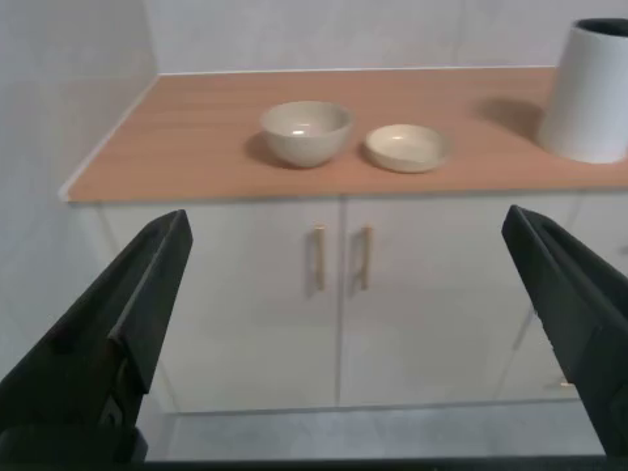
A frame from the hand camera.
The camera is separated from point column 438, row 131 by 763 mm.
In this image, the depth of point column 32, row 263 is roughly 567 mm.
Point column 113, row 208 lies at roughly 645 mm from the camera.
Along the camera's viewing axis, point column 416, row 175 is 641 mm out.
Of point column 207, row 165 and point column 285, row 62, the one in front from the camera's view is point column 207, row 165.
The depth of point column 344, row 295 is 795 mm.
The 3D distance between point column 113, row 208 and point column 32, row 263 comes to 132 mm.
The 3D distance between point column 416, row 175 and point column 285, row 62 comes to 577 mm.
